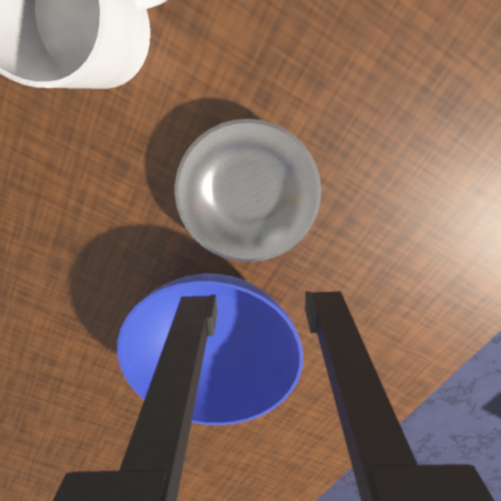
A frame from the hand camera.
### vertical gripper-frame offset to the bowl at pixel (x=233, y=358)?
A: 19.9 cm down
B: 19.9 cm up
A

### Which of the mug and the bowl at pixel (x=248, y=190) is closer to the fingertips?
A: the mug
B: the bowl
B

### By how much should the gripper move forward to bring its tips level with the spot at pixel (x=37, y=179)?
A: 19.5 cm
B: 30.6 cm
A

### Determine the displacement, expressed in the gripper frame, that brings the fingertips to the spot at pixel (x=446, y=164).
A: 17.1 cm to the left / 2.2 cm up / 19.0 cm forward
B: 17.1 cm to the right / 2.2 cm up / 19.0 cm forward
C: 17.1 cm to the right / 2.2 cm down / 19.0 cm forward
D: 17.1 cm to the left / 2.2 cm down / 19.0 cm forward
B

### How far in front of the end effector tip, along its axis, is the bowl at pixel (x=233, y=358)?
A: 18.4 cm
B: 8.4 cm
A

### Along the approach vector, what's the offset from the TCP to the spot at pixel (x=366, y=237)?
A: 27.1 cm
B: 19.2 cm
C: 38.4 cm
D: 13.5 cm
B

